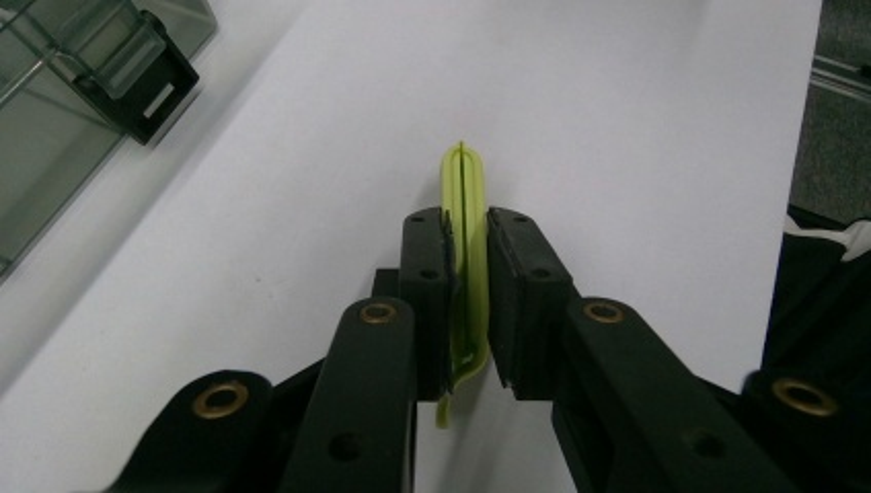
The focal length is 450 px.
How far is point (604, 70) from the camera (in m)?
0.144
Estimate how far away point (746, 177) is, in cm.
13.0
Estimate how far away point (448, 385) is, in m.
0.087
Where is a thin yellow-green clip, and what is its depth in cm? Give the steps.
Position in the image: (463, 204)
Edge pixels: (462, 144), (469, 376)
Apparent size = √((469 - 462)² + (376 - 144)²) = 232 px
Real size ≈ 5.2 cm
Depth = focal length · real size / apparent size = 450 · 5.2 / 232 = 10.1 cm
